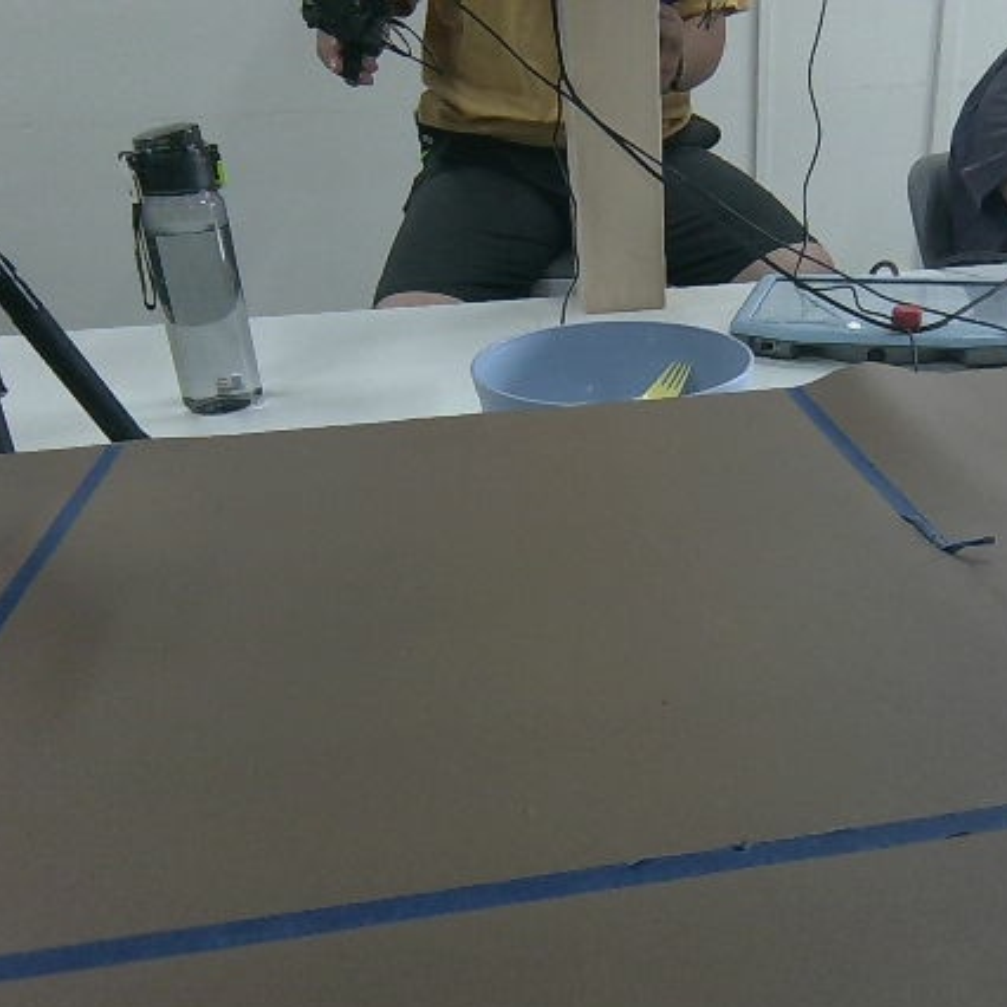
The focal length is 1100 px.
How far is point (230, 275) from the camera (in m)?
0.940
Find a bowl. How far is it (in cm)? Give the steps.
Pixel: (580, 365)
Opposite edges: (473, 373), (748, 349)
Size in the image = sqrt((748 - 473)**2 + (373 - 349)**2) = 276 px
Physical size ~ 19.5 cm
Distance = focal length * physical size / size in the image = 1100 * 19.5 / 276 = 77.7 cm
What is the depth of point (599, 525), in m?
0.519
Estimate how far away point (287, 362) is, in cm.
109.0
